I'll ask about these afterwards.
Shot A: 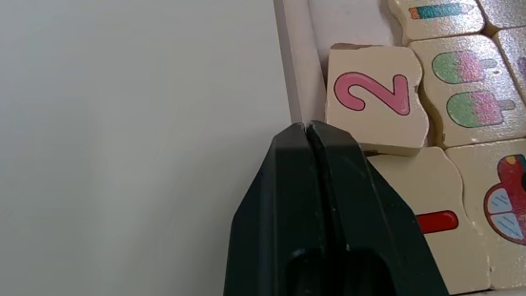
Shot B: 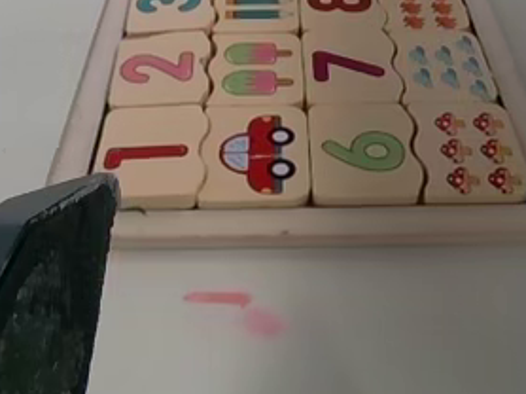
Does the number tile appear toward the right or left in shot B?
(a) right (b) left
a

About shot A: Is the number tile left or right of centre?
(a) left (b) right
b

